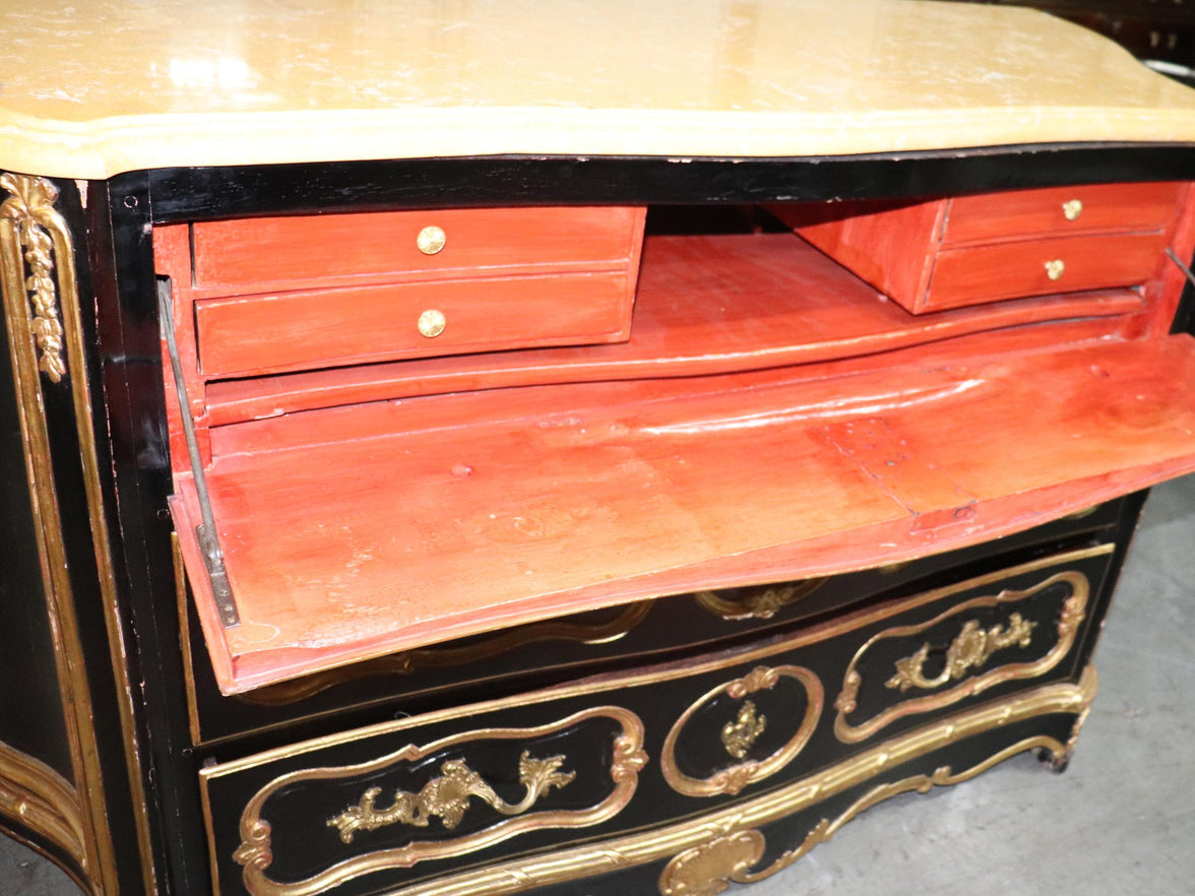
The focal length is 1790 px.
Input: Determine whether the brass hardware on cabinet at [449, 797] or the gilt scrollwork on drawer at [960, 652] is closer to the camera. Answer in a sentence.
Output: Depth-wise, of the brass hardware on cabinet at [449, 797] and the gilt scrollwork on drawer at [960, 652], the nearer is the brass hardware on cabinet.
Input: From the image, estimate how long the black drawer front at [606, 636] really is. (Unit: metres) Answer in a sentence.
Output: Judging from the image, the black drawer front at [606, 636] is about 0.90 meters long.
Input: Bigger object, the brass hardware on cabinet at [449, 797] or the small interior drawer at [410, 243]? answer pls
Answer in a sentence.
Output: In reality, between the brass hardware on cabinet at [449, 797] and the small interior drawer at [410, 243], the bigger object is the small interior drawer.
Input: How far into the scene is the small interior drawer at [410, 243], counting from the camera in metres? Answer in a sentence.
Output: The small interior drawer at [410, 243] appears at a camera distance of 1.52 meters.
